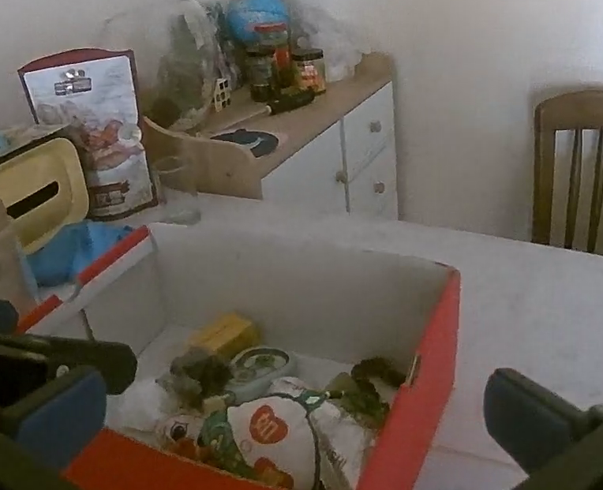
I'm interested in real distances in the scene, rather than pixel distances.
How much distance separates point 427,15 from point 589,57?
1.154 feet

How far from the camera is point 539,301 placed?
0.52 metres

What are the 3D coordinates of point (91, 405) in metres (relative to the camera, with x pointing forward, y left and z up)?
(0.112, 0.043, -0.033)

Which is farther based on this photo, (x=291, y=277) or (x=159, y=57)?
(x=159, y=57)

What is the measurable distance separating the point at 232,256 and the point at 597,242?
37.15 inches

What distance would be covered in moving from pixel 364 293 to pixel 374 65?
903 mm

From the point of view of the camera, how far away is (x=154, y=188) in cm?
78.7

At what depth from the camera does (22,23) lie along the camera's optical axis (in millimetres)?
786

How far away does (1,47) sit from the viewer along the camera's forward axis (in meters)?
0.76

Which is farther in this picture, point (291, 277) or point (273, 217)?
point (273, 217)

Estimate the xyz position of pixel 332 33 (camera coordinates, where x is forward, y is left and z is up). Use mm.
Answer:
(1181, -65, 444)

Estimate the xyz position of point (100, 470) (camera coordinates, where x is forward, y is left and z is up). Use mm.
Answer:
(317, 119, -134)

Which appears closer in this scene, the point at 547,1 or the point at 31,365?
the point at 31,365

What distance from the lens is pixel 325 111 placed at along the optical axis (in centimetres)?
102.7

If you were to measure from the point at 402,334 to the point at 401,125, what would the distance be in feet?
3.10

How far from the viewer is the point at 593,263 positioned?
1.852ft

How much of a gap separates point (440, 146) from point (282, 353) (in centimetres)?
92.9

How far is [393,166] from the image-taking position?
130.8 centimetres

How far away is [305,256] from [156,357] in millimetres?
171

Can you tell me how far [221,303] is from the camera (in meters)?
0.51

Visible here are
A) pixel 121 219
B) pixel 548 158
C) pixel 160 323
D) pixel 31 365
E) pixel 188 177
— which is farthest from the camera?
pixel 548 158

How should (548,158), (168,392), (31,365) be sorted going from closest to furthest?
(31,365) → (168,392) → (548,158)

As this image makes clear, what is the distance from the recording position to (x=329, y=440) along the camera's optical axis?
1.100ft
